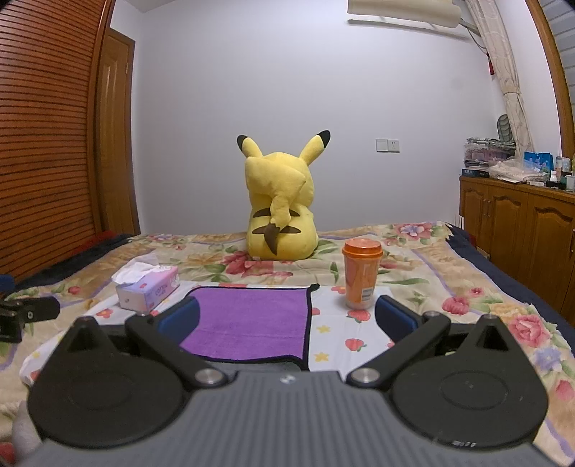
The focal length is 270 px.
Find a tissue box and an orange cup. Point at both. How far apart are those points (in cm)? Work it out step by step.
Tissue box: at (142, 295), depth ≈ 48.9 cm
Orange cup: at (362, 253), depth ≈ 48.5 cm
Difference in the image plane ≈ 45.5 cm
Depth difference = 48.9 - 48.5 = 0.4 cm
Distance = √(difference in the image plane² + depth difference²) = √(45.5² + 0.4²) = 45.5 cm
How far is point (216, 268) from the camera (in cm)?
80.4
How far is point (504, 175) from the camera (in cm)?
113.0
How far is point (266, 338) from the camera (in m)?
0.43
